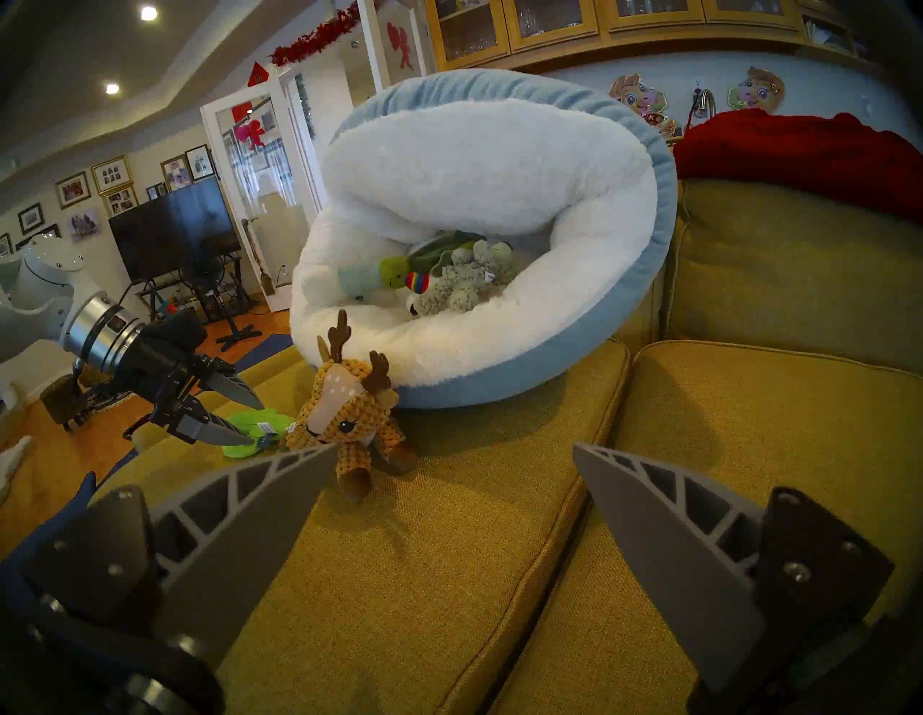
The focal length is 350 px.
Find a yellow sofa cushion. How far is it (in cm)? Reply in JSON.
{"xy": [402, 599], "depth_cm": 23.5}
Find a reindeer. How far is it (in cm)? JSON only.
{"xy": [347, 411], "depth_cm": 27.9}
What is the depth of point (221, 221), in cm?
349.1
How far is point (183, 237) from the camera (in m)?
3.44
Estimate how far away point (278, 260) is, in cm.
345.7
